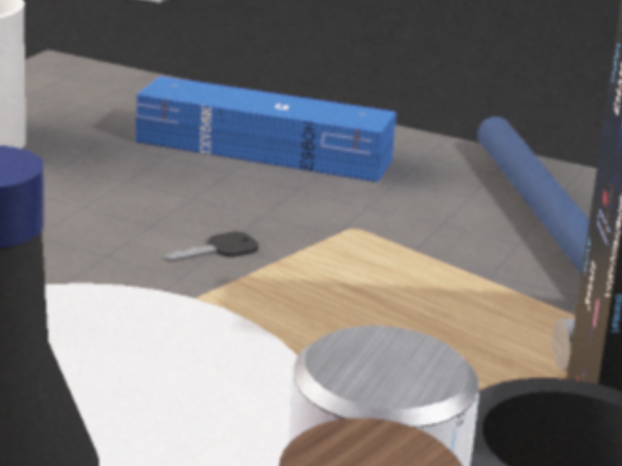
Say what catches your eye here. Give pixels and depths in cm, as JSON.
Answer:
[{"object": "key", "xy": [221, 246], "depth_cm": 86.5}]

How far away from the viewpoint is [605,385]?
66.9cm

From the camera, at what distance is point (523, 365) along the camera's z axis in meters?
0.757

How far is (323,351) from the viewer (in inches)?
20.25

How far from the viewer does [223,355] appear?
2.378ft

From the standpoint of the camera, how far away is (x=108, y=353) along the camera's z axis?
73.2 cm

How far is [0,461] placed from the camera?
0.383m

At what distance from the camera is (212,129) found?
39.22 inches
